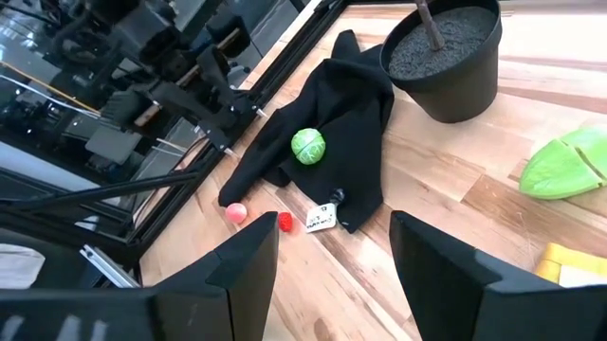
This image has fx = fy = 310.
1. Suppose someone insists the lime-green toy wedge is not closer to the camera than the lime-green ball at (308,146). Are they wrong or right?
wrong
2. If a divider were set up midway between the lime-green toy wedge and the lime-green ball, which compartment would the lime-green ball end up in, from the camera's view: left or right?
left
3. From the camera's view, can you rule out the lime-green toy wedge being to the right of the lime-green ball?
no
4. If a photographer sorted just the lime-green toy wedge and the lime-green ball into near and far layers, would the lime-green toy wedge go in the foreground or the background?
the foreground
